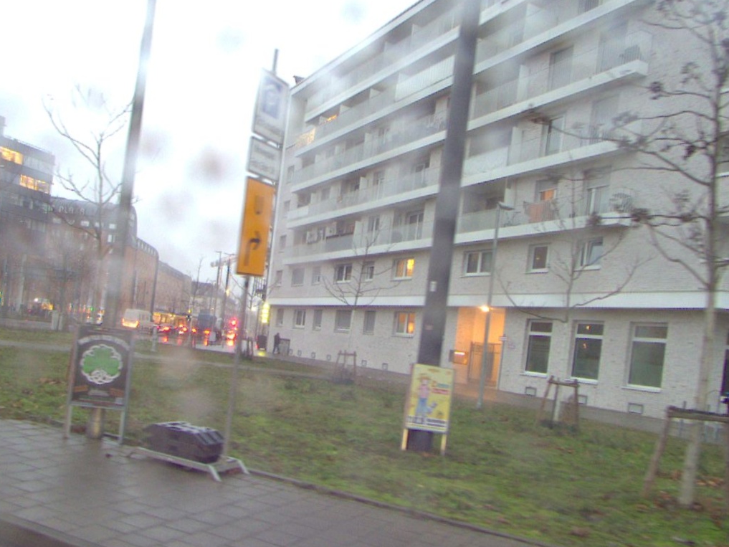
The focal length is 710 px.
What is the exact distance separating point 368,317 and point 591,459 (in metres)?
34.4

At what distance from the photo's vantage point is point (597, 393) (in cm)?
2873

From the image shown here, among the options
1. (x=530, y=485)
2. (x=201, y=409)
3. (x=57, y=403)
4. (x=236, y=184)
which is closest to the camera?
(x=236, y=184)

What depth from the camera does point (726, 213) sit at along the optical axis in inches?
313

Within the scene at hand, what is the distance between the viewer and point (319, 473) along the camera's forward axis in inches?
300

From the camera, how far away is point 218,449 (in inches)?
272

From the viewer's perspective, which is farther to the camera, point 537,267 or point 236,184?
point 537,267

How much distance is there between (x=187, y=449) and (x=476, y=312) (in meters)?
31.9

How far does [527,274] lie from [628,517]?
25808mm

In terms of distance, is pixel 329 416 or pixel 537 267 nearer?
pixel 329 416

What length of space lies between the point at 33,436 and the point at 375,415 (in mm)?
7843

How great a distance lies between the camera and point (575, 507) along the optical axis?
25.0ft

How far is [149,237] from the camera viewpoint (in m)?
6.62

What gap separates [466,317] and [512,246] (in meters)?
5.07

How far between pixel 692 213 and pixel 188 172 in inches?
186

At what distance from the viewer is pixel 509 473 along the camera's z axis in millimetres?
9327

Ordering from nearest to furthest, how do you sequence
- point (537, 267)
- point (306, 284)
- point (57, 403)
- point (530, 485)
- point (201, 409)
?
point (530, 485) → point (57, 403) → point (201, 409) → point (537, 267) → point (306, 284)

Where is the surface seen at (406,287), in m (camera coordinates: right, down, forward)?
(2.29, 0.84, 40.96)

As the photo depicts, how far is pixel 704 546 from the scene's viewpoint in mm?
6565

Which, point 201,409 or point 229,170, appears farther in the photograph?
point 201,409

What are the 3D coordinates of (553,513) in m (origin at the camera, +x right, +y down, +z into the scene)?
(1.93, 2.39, 7.36)

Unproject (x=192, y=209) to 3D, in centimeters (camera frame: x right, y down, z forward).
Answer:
(-165, -59, 673)

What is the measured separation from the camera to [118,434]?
8.07 m
